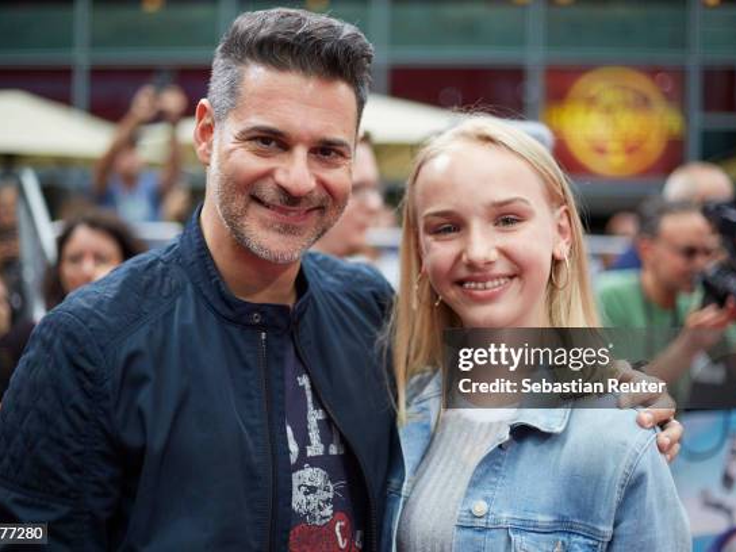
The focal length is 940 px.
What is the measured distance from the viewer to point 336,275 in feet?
6.81

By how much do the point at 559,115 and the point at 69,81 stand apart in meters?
5.30

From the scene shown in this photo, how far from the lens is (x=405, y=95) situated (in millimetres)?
10203

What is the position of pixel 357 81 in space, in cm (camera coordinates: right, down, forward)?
(-2, -37, 177)

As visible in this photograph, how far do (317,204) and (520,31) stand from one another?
27.7 ft

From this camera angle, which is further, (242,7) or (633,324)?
(242,7)

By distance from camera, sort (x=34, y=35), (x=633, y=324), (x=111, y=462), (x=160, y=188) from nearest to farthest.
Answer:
(x=111, y=462) → (x=633, y=324) → (x=160, y=188) → (x=34, y=35)

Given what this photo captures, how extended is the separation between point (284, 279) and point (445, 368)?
0.35m

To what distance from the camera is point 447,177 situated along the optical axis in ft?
5.82

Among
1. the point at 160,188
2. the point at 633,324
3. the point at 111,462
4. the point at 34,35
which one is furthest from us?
the point at 34,35

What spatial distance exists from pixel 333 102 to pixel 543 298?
54 cm

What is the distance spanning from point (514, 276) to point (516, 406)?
237mm

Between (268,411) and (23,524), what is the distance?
44cm

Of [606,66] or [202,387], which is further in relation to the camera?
[606,66]

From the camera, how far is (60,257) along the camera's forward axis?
354 centimetres

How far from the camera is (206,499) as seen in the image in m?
1.57

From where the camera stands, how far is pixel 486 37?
1000 cm

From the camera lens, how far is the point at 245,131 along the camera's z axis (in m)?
1.68

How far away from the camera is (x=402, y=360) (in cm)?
190

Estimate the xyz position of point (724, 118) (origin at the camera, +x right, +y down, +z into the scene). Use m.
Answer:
(2.74, -1.21, 7.21)

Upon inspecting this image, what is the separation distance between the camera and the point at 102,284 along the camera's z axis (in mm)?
1700

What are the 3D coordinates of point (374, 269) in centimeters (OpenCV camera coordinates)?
(1, -1, 222)

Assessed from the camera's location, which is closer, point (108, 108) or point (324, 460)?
point (324, 460)
